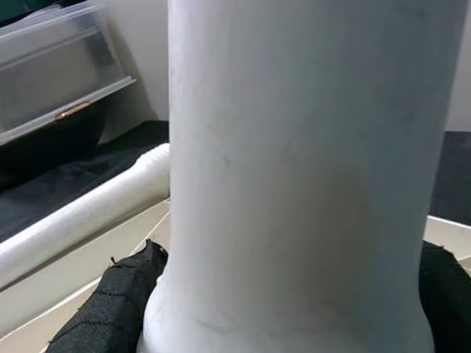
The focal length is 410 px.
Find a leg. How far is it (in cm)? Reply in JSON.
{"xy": [298, 180], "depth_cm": 5.9}
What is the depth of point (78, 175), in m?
0.681
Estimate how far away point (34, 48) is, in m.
0.654
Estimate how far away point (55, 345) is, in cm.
6.4
